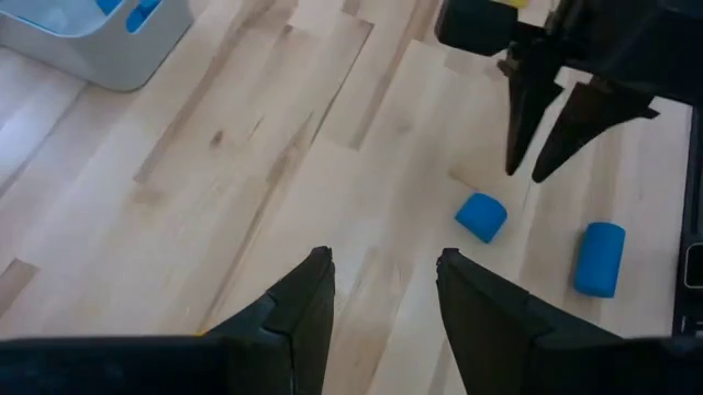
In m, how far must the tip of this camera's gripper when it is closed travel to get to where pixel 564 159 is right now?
0.20

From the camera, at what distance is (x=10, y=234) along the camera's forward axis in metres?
0.29

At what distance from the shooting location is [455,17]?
19.7 cm

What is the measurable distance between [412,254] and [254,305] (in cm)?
25.7

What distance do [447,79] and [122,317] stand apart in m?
0.38

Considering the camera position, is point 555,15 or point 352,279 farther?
point 352,279

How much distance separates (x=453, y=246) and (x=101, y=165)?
1.071ft

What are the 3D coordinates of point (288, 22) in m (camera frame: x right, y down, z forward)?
(-0.072, -0.196, 0.388)

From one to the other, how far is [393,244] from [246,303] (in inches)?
5.28

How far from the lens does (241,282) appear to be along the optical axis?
29.6 centimetres

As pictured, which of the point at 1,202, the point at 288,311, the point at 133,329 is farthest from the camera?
the point at 1,202

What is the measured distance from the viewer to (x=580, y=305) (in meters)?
0.31

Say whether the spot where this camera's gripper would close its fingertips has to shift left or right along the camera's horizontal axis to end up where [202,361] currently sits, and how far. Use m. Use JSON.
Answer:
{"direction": "left", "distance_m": 0.026}

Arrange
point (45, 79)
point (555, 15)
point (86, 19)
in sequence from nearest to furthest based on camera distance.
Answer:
point (555, 15)
point (45, 79)
point (86, 19)

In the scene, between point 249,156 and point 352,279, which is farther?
point 249,156

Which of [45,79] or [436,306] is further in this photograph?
[45,79]

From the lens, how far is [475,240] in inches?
12.72

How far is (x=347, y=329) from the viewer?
0.953ft

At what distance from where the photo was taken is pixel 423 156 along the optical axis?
348 mm

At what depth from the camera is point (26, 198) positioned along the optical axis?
30.5cm

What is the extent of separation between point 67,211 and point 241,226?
149 millimetres

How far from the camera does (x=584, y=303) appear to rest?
12.30 inches

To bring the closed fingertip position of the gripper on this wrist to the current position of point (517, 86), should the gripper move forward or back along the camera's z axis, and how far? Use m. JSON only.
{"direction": "forward", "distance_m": 0.115}

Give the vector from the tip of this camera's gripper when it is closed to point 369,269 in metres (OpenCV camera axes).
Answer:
(0.003, 0.040, 0.198)

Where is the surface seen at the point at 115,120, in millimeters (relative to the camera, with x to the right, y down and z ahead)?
(-227, -77, 335)

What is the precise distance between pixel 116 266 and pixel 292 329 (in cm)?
29.9

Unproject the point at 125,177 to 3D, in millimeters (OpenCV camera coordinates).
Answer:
(-206, -22, 317)
